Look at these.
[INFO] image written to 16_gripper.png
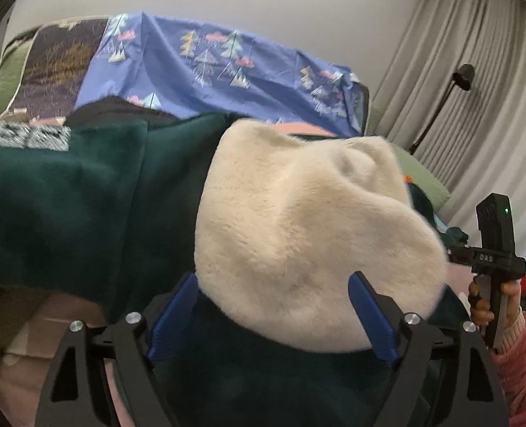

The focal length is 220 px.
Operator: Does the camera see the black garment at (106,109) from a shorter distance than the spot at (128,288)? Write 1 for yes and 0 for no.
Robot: 0
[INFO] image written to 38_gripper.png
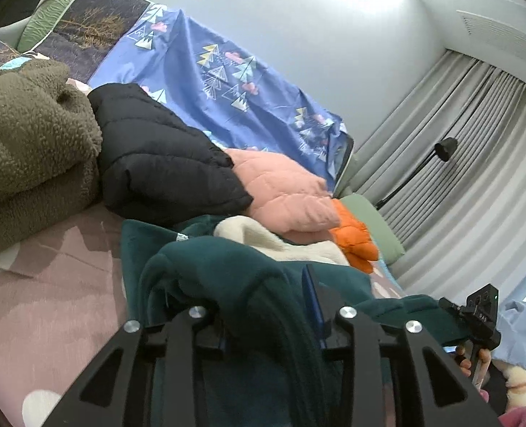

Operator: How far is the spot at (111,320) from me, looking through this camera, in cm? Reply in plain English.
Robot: Measured from the camera, the spot at (111,320) is 15.4 cm away.
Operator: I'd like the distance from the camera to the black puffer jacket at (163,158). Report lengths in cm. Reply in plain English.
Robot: The scene depth at the black puffer jacket at (163,158) is 25.1 cm.
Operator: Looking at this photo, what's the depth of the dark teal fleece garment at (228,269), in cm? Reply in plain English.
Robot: From the viewpoint of this photo, the dark teal fleece garment at (228,269) is 9.6 cm away.
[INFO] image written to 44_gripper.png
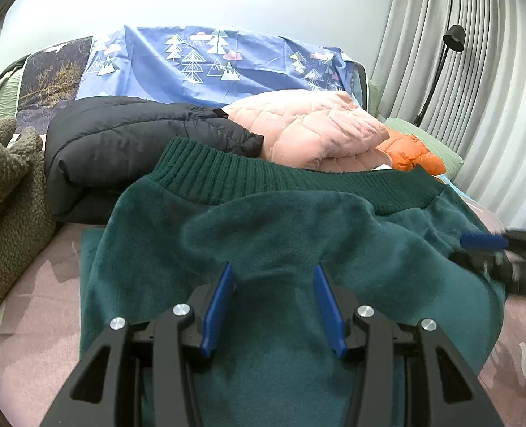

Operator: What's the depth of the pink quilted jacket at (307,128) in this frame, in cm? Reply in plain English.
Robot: In this image, the depth of the pink quilted jacket at (307,128) is roughly 25.2 cm.
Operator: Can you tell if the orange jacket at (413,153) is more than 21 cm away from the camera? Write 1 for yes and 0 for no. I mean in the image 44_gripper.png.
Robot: 1
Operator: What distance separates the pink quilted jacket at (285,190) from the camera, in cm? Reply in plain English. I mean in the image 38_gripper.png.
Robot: The pink quilted jacket at (285,190) sits 41.1 cm from the camera.
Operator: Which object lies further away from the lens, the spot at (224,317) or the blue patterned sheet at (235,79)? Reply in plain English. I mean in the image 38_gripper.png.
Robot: Between the spot at (224,317) and the blue patterned sheet at (235,79), the one lying at greater depth is the blue patterned sheet at (235,79).
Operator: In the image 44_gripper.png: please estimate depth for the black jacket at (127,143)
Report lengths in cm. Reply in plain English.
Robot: The camera is separated from the black jacket at (127,143) by 16.5 cm.
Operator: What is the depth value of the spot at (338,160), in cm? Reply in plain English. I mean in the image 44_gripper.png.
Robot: In camera coordinates, the spot at (338,160) has a depth of 27.3 cm.
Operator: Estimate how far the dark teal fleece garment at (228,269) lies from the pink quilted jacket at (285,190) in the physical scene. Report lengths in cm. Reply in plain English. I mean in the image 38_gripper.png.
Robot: Taking depth into account, the pink quilted jacket at (285,190) and the dark teal fleece garment at (228,269) are 32.7 cm apart.
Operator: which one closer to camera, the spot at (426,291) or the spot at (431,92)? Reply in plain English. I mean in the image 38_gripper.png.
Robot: Between the spot at (426,291) and the spot at (431,92), the one more in the foreground is the spot at (426,291).
